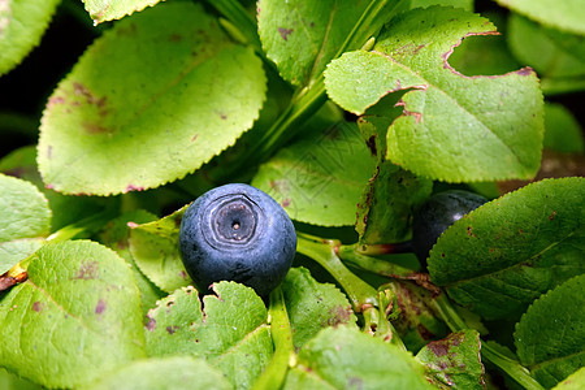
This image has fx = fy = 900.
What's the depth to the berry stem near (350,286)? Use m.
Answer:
Depth: 0.067 m.
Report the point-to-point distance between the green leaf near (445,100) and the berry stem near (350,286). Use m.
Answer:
My estimate is 0.016 m.
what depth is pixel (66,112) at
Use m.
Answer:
The depth is 0.071 m.
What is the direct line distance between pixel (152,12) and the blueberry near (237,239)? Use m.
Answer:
Around 0.024 m.
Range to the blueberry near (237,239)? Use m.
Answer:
Depth: 0.061 m.
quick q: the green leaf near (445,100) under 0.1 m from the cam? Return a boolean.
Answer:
true
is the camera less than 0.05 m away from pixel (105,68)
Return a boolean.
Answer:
false
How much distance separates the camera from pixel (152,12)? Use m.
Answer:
I'd estimate 0.075 m.
